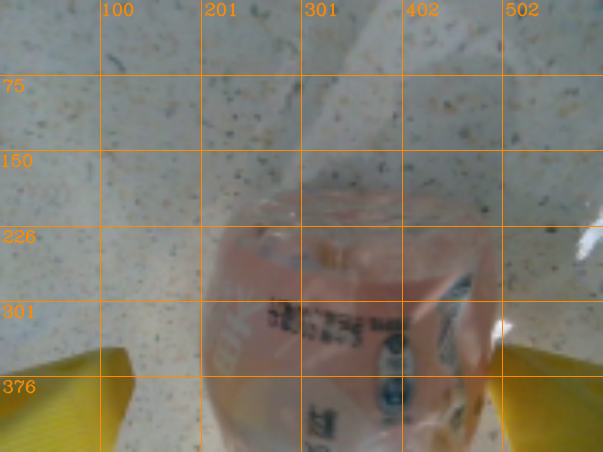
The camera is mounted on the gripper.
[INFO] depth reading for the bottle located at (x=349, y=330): 6.8 cm
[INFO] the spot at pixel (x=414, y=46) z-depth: 9.4 cm
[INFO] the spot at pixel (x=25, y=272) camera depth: 17.6 cm
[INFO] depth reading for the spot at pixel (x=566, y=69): 8.5 cm
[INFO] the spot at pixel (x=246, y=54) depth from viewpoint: 10.9 cm
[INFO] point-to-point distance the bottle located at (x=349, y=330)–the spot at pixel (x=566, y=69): 7.9 cm
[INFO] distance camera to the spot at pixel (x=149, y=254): 14.6 cm
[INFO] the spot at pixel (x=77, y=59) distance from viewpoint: 13.0 cm
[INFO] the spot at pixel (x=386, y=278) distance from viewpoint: 6.9 cm
